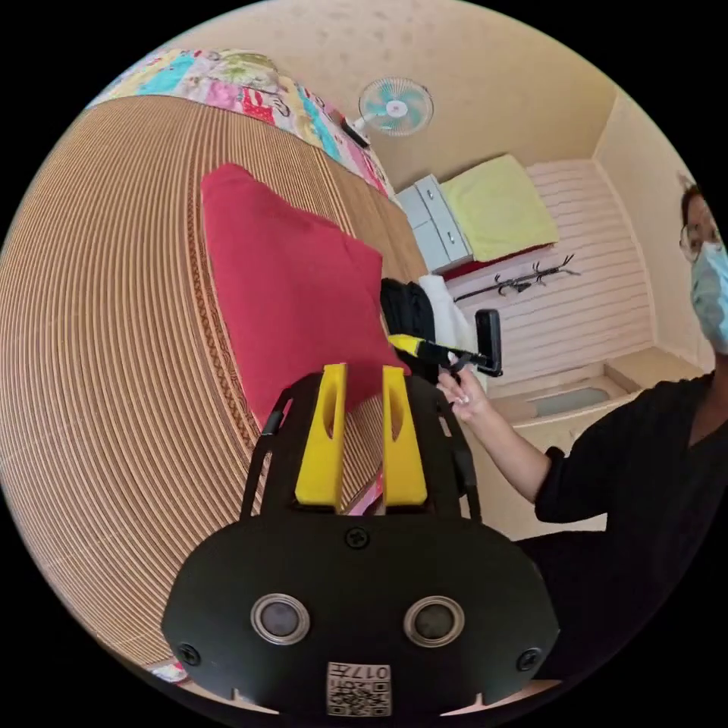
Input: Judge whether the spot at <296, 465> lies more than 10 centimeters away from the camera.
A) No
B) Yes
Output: A
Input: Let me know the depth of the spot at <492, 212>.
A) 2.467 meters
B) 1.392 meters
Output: B
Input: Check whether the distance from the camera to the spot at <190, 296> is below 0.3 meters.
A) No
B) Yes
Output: B
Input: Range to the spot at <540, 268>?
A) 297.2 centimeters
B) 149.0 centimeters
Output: B
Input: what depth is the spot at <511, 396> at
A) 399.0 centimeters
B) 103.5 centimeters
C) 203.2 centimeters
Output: C
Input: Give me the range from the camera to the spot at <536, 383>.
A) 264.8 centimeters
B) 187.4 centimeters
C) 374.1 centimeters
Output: B
